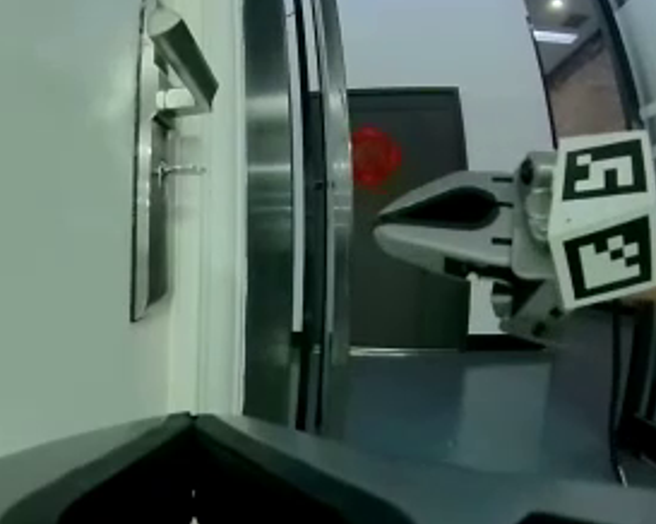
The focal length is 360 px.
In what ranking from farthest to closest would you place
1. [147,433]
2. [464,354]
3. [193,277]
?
[464,354] > [193,277] > [147,433]

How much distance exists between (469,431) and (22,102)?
2225 mm

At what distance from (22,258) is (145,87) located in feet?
0.652

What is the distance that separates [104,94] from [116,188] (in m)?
0.074

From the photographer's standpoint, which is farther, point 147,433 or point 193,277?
point 193,277

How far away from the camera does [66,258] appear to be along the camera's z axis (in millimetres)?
182

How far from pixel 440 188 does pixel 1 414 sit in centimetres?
33.1

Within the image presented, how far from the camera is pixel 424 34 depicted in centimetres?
322.4

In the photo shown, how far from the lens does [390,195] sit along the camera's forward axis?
3247 mm

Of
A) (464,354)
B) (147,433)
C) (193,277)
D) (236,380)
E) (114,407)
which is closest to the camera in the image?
(147,433)

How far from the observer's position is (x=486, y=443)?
5.862ft

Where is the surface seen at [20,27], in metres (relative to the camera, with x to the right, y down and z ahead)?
(-0.154, -0.130, 0.122)

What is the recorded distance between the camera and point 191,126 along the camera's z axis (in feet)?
1.136

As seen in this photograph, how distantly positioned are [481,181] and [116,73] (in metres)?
0.299

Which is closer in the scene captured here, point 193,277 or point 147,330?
point 147,330

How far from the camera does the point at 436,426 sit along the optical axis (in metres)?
1.976

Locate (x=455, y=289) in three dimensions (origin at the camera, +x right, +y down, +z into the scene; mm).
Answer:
(1115, 242, 3340)

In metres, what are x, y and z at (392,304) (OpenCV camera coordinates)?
(0.562, 0.360, 3.294)

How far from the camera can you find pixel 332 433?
724 millimetres

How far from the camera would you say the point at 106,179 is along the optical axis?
0.736 feet

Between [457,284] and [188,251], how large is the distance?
10.683 feet

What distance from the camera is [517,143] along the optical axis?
335.2 centimetres
